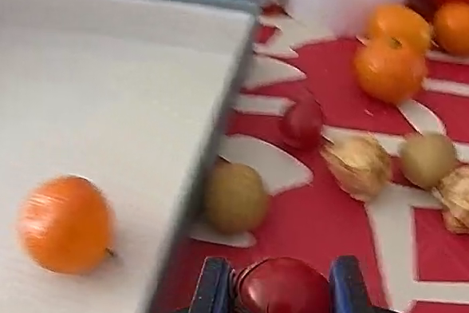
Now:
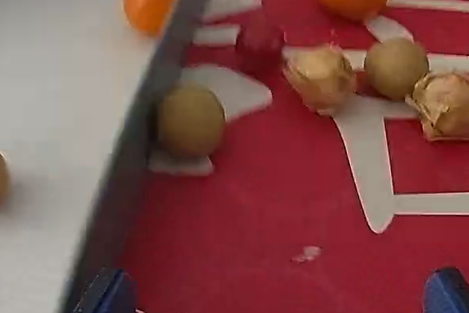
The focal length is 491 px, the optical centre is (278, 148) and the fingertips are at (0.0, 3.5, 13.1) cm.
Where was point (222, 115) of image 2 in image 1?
[263, 192]
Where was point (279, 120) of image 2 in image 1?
[315, 199]
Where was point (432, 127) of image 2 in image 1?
[456, 220]
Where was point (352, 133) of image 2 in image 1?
[382, 220]
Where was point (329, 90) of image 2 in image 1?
[366, 180]
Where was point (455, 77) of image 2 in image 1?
out of view
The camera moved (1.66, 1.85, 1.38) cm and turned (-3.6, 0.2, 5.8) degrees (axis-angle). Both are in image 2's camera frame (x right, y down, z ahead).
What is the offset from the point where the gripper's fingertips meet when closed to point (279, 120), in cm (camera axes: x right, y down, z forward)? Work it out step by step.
Same point in image 1: (315, 199)
Lens distortion: small
Without the rotation = (315, 199) rotated by (3.6, -0.2, -5.8) degrees = (317, 164)
Disparity in y = 164 - 120 = 44 px
Pixels from centre = 164 - 148 = 16 px
Depth = (focal length · move down - pixels from centre · move ahead) / disparity = (491 · 1.85 - 16 · 1.38) / 44 = (908.35 - 22.08) / 44 = 886.27 / 44 = 20.1 cm
Right of the camera = (x - centre x) · depth / focal length = (279 - 278) · 20.1 / 491 = 0.0 cm
Down from the camera = (y - centre y) · depth / focal length = (120 - 148) · 20.1 / 491 = -1.1 cm
Offset = (right, down, depth) - fingertips = (0.0, -1.1, 20.1) - (0.0, 3.5, 13.1) = (0.0, -4.6, 7.0) cm
Between the fingers? no
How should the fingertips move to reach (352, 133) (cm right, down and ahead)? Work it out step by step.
Same point in image 1: (382, 220)
Lens distortion: small
Without the rotation = (382, 220) rotated by (3.6, -0.2, -5.8) degrees = (385, 178)
Disparity in y = 178 - 133 = 45 px
Pixels from centre = 178 - 148 = 30 px
Depth = (focal length · move down - pixels from centre · move ahead) / disparity = (491 · 1.85 - 30 · 1.38) / 45 = (908.35 - 41.4) / 45 = 866.95 / 45 = 19.3 cm
Right of the camera = (x - centre x) · depth / focal length = (352 - 278) · 19.3 / 491 = 2.9 cm
Down from the camera = (y - centre y) · depth / focal length = (133 - 148) · 19.3 / 491 = -0.6 cm
Offset = (right, down, depth) - fingertips = (2.9, -0.6, 19.3) - (0.0, 3.5, 13.1) = (2.9, -4.1, 6.2) cm
Between the fingers? no
